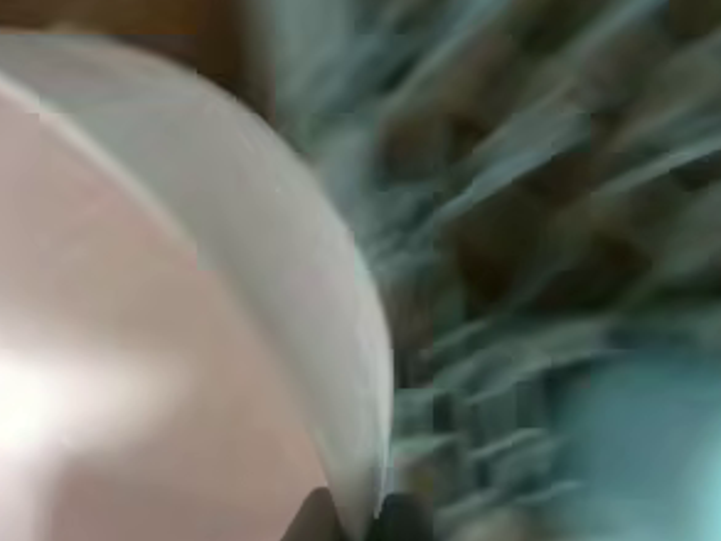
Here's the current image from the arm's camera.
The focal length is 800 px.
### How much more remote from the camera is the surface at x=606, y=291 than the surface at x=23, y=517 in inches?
5.9

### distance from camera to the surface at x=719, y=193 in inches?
12.1

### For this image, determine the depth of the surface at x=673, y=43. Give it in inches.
12.2

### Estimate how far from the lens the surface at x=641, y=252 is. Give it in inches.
11.9

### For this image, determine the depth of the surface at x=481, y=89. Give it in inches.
11.8

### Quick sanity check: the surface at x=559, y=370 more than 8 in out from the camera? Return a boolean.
true

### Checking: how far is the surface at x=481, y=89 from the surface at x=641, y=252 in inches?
3.4

